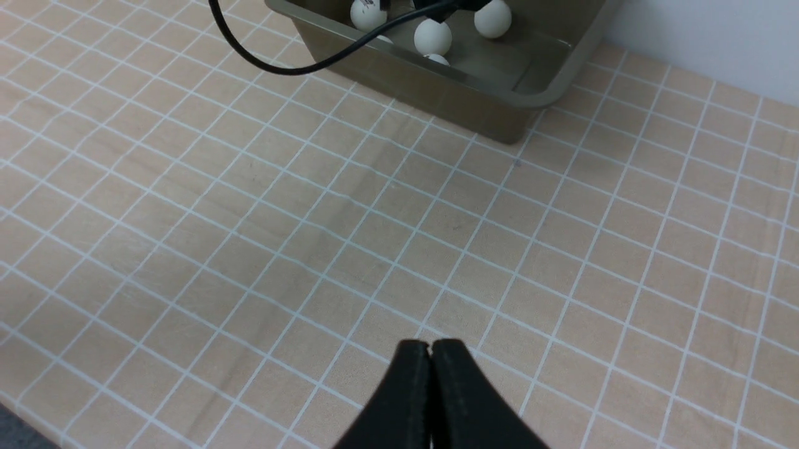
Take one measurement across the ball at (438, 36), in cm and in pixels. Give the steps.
Real size ≈ 4.0 cm
Edge pixels: (414, 36), (452, 37)
Size in pixels = √((452 − 414)² + (37 − 36)²) = 38 px
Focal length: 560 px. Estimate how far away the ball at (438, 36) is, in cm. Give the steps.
Depth = focal length × real size / size in pixels = 560 × 4.0 / 38 = 58.9 cm
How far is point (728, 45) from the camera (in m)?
0.574
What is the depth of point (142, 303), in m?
0.470
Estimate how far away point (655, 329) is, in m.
0.459
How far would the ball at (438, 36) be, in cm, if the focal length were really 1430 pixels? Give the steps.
Depth = focal length × real size / size in pixels = 1430 × 4.0 / 38 = 150.5 cm
